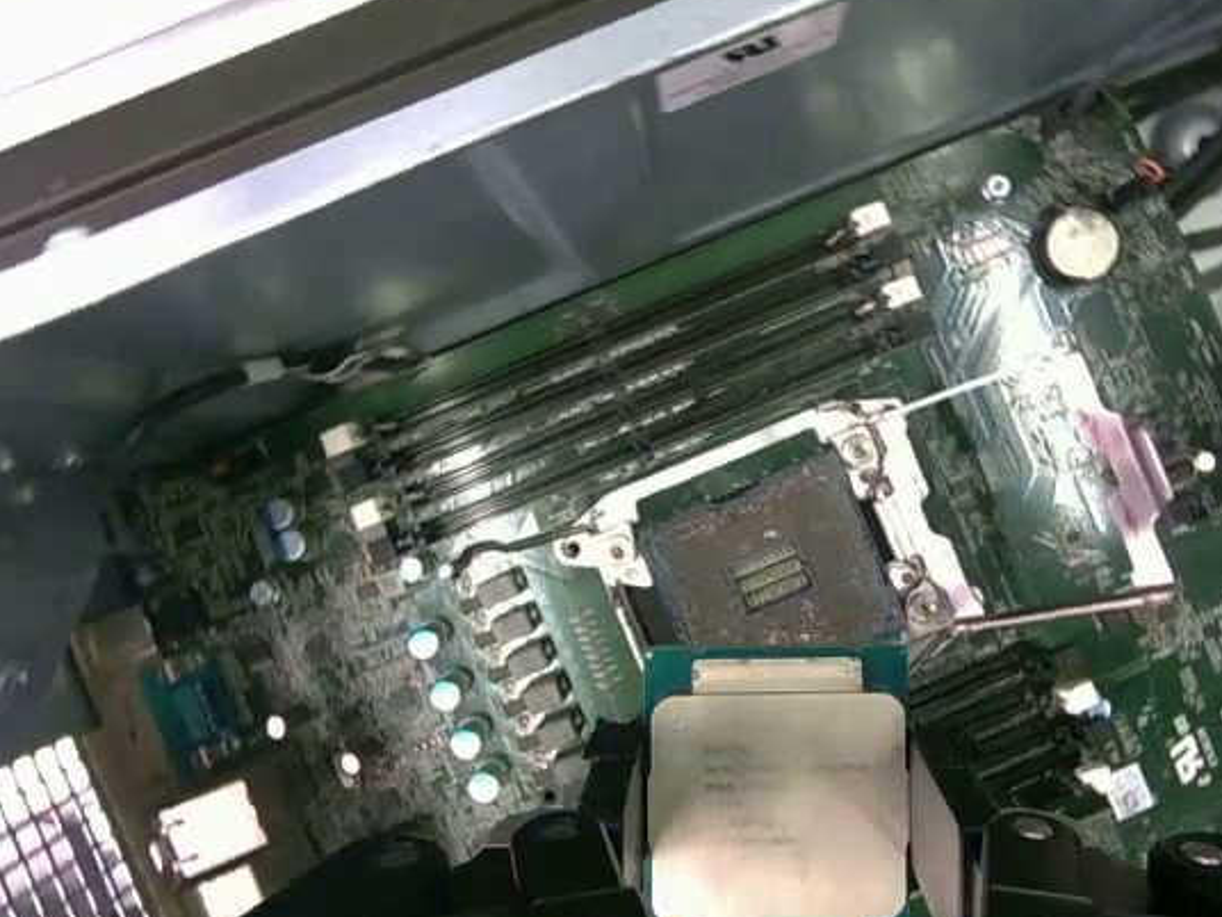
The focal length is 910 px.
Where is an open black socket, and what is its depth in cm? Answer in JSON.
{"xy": [760, 575], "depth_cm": 24.6}
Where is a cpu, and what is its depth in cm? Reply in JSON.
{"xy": [776, 792], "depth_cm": 14.4}
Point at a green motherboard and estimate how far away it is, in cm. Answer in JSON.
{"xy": [1070, 407], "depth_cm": 25.0}
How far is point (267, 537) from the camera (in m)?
0.247
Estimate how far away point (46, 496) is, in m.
0.189
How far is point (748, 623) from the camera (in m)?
0.245
